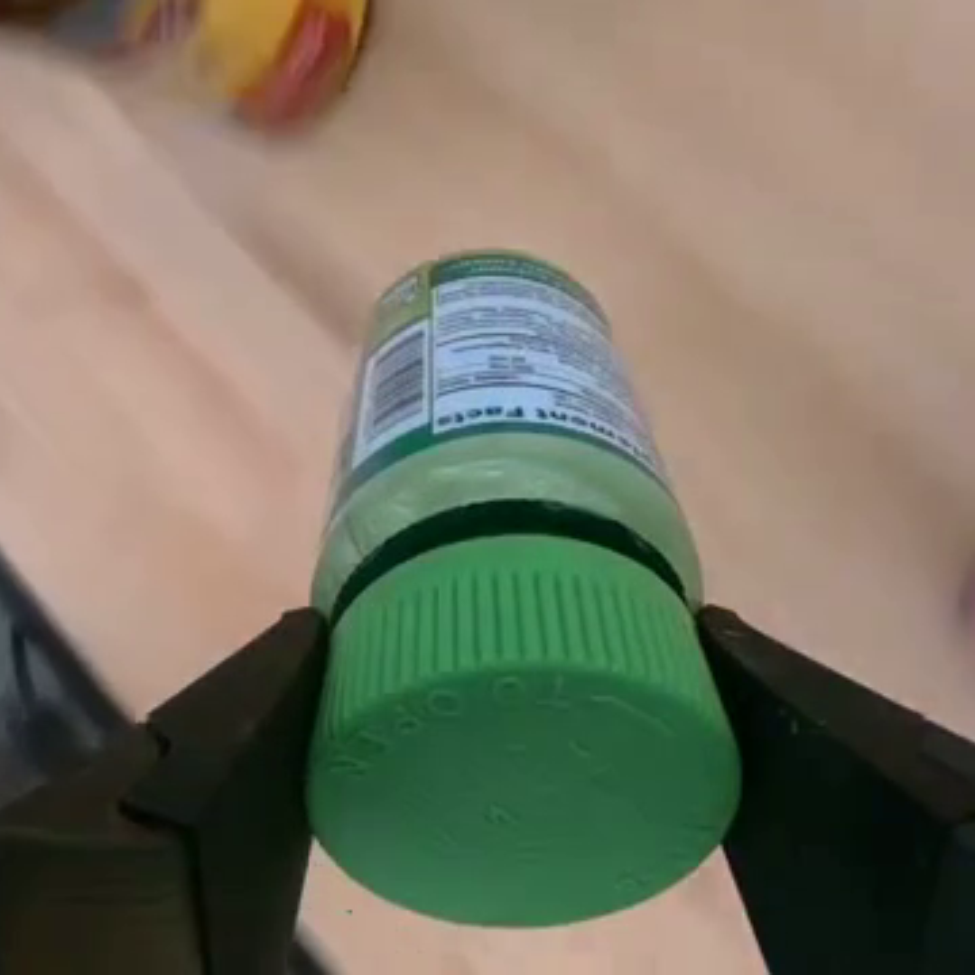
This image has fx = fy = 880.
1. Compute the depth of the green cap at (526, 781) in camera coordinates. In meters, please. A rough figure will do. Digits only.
0.08
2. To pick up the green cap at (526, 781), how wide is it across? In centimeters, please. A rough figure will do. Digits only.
4
